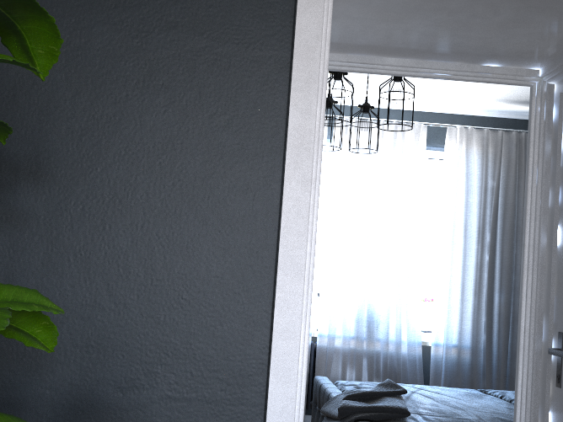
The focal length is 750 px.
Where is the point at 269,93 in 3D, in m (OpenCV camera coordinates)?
(-0.04, -0.34, 2.14)

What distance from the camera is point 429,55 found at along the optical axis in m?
3.05

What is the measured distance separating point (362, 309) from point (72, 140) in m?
4.85

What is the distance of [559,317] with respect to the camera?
9.73ft

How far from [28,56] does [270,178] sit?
96cm

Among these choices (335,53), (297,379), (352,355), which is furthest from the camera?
(352,355)

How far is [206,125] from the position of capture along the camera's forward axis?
211 cm

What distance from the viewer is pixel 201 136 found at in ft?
6.92

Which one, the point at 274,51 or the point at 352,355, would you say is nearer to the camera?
the point at 274,51

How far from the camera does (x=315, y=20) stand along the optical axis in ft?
6.98

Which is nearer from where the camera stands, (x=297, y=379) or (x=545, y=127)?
(x=297, y=379)

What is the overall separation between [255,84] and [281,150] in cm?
20

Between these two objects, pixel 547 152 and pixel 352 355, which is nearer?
pixel 547 152

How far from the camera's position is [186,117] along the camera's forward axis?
83.1 inches

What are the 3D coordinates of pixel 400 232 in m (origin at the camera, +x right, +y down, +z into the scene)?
(1.05, 0.19, 6.70)

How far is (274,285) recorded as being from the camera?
2092mm

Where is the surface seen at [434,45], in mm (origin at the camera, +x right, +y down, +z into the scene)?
(583, -636, 2922)

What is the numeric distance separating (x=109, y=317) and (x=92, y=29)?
0.82 m

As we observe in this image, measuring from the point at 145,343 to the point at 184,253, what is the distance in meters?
0.27

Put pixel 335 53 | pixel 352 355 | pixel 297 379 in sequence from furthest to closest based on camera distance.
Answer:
pixel 352 355
pixel 335 53
pixel 297 379

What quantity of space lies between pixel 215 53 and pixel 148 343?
84cm

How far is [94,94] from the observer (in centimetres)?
210

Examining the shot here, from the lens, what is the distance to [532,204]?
10.3ft
